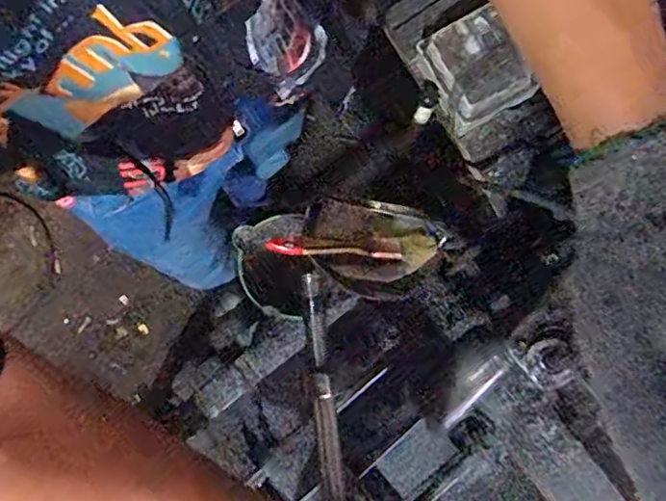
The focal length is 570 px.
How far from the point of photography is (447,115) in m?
0.743

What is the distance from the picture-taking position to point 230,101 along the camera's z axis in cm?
46.1

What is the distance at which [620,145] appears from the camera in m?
0.229

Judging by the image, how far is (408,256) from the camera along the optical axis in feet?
2.034

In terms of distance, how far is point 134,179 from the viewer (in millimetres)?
500

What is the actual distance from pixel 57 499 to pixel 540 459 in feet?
1.729

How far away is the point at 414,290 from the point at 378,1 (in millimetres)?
414

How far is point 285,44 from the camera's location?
18.13 inches

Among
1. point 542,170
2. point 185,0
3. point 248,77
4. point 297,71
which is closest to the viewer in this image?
point 185,0

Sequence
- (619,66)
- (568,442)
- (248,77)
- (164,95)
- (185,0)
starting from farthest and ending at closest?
(568,442) > (248,77) > (164,95) > (185,0) > (619,66)

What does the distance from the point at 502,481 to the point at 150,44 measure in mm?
566

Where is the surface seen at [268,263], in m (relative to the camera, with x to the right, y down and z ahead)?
(-0.075, 0.015, 0.661)

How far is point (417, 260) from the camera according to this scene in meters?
0.618

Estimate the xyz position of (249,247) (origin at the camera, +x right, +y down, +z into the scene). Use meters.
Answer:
(-0.097, -0.004, 0.666)

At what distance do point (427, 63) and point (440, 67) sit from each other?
0.088 feet

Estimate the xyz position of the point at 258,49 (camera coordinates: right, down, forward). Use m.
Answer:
(-0.056, -0.151, 0.430)

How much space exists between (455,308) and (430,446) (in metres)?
0.156

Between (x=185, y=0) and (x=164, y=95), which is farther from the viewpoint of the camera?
(x=164, y=95)

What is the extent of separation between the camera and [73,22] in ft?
0.817

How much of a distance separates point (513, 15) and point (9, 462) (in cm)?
29.7

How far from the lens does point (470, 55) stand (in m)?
0.690

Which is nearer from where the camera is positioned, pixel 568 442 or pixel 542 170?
pixel 568 442
